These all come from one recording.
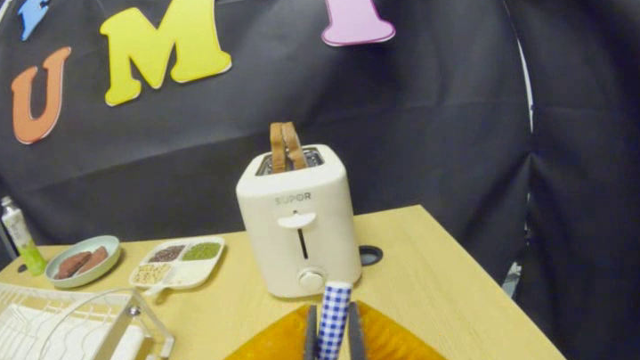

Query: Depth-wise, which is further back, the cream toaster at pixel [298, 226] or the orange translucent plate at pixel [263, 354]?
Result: The cream toaster
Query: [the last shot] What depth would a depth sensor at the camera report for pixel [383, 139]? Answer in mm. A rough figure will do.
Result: About 613 mm
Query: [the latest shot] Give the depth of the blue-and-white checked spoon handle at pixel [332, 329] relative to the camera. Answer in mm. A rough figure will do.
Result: About 110 mm
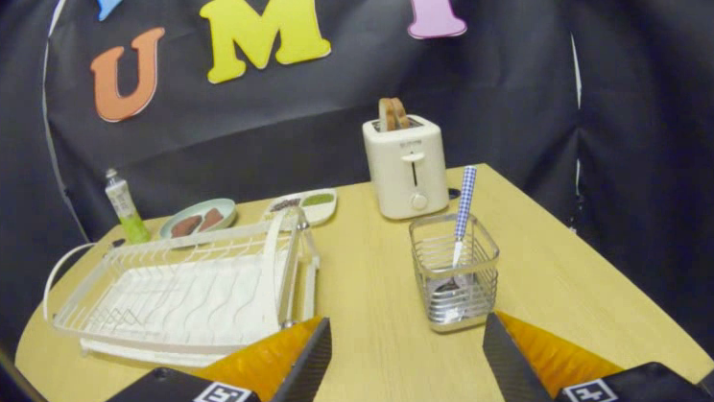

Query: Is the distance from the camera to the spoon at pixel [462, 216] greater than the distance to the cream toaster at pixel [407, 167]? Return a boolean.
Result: False
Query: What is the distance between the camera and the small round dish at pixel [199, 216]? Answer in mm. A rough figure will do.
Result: About 714 mm
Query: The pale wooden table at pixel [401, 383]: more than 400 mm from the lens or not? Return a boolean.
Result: False
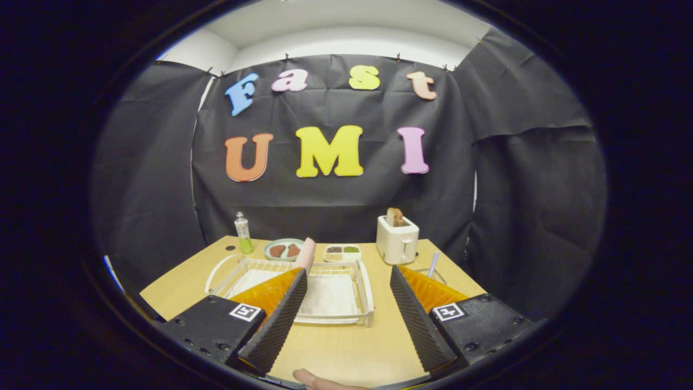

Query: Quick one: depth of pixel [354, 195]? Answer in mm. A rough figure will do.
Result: About 911 mm
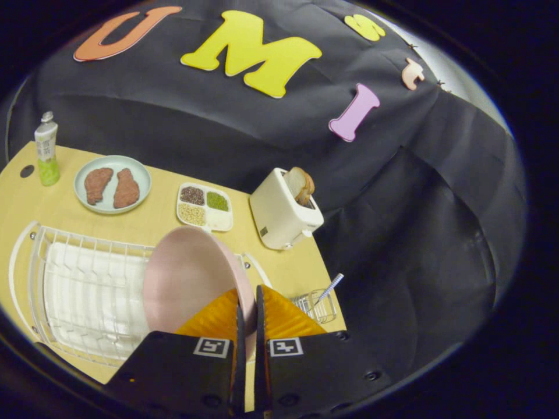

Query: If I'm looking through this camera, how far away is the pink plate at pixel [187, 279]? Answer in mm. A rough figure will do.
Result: About 200 mm
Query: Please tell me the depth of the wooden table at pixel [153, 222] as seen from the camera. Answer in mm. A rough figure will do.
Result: About 360 mm
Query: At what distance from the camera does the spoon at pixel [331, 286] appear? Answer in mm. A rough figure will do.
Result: About 393 mm
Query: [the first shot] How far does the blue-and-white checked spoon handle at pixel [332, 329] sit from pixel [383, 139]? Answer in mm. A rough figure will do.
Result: About 550 mm
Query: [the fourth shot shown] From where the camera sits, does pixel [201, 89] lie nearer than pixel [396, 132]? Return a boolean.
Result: True
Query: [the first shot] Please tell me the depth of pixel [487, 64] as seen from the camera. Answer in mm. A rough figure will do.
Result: About 561 mm
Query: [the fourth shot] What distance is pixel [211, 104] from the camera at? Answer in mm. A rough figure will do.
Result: About 438 mm
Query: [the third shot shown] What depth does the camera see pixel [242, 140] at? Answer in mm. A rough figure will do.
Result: About 811 mm
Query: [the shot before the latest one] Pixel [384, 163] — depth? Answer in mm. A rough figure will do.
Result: About 907 mm
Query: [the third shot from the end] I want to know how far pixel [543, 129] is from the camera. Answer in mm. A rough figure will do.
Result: About 774 mm
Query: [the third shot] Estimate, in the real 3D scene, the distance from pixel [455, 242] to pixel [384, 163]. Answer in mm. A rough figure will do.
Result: About 760 mm
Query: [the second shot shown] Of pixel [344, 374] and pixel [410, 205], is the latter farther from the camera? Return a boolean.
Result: True
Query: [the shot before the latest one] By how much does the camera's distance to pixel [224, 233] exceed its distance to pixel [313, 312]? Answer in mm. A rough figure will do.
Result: About 519 mm
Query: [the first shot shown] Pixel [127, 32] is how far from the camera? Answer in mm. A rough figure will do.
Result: About 510 mm
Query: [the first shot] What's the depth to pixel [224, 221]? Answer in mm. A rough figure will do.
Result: About 629 mm
